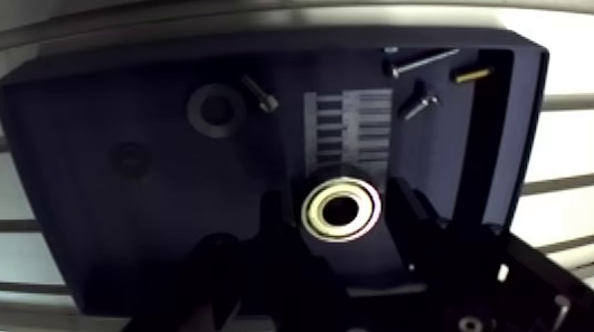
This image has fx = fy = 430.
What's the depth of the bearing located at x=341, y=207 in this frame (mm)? roughly 186 mm
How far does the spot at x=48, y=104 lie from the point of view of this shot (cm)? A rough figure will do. roughly 16 cm
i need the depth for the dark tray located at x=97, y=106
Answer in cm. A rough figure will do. roughly 16 cm
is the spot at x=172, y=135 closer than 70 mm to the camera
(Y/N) N
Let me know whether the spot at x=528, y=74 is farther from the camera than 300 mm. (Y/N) N
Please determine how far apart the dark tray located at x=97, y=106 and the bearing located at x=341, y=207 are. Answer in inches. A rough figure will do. roughly 4 in
